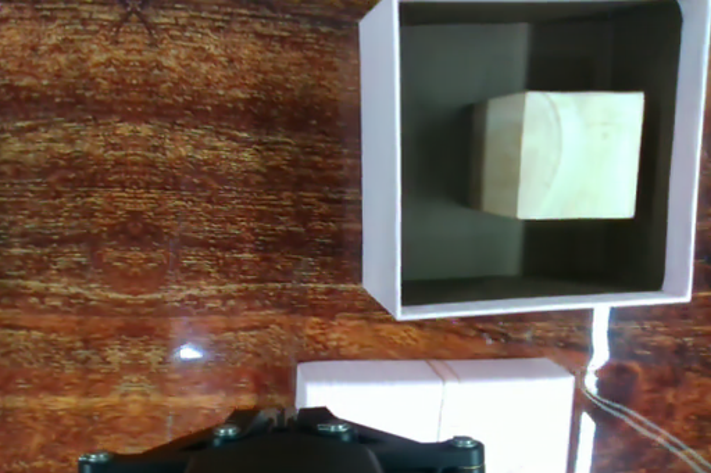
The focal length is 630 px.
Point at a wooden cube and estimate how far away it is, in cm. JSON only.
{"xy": [556, 138], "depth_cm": 29.4}
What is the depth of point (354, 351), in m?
0.368
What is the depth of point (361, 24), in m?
0.333
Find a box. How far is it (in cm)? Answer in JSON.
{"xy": [461, 261], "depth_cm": 36.3}
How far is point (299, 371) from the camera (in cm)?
35.8
